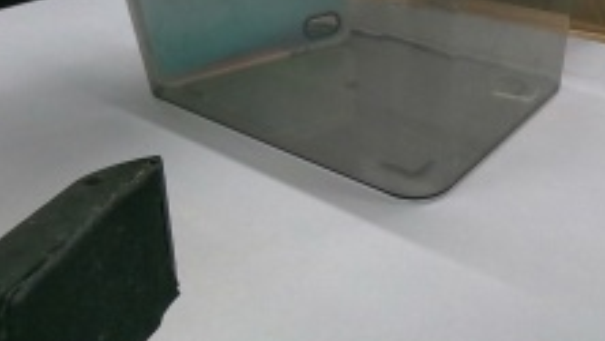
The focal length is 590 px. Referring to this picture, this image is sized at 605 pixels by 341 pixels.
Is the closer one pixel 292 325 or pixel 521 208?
pixel 292 325

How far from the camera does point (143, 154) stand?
1.110ft

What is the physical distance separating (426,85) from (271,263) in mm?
98

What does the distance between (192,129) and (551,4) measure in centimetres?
21.3

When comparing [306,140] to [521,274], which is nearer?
[521,274]

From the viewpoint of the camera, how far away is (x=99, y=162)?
1.105ft

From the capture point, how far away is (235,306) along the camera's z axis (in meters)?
0.233

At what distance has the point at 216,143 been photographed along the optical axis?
1.114 feet

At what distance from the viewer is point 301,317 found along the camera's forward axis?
0.734ft

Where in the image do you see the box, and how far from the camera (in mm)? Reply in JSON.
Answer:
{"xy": [361, 88], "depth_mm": 257}

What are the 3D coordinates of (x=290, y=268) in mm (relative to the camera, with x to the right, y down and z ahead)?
(-4, 40, 247)

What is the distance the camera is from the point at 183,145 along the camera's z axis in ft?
1.120

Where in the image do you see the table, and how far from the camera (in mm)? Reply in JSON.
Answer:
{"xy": [475, 293], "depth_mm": 222}

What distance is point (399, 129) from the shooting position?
25.5 cm

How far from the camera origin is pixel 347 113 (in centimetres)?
27.1

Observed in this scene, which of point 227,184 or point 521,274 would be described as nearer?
point 521,274

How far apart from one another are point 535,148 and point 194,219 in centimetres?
17.6

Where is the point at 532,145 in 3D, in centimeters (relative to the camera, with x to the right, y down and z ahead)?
(12.3, -1.3, 30.3)

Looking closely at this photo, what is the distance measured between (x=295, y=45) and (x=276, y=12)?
1.7cm
